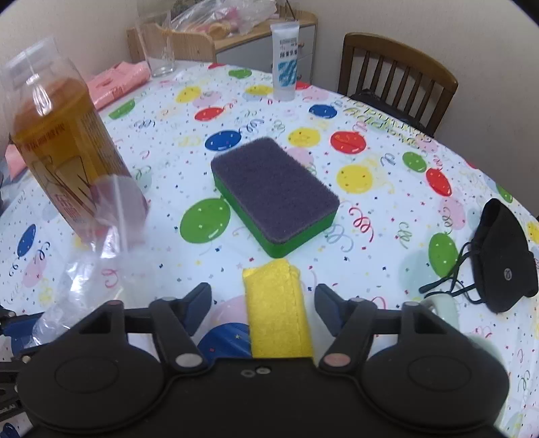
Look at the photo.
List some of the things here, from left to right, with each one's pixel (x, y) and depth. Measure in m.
1. pink tissue pack: [112, 84], 0.377 m
2. clear drinking glass: [154, 30], 0.362 m
3. wooden cabinet: [253, 50], 0.539 m
4. yellow block: [279, 326], 0.153 m
5. green sponge: [284, 206], 0.193 m
6. white plastic tube: [285, 35], 0.253 m
7. brown wooden chair: [411, 58], 0.607 m

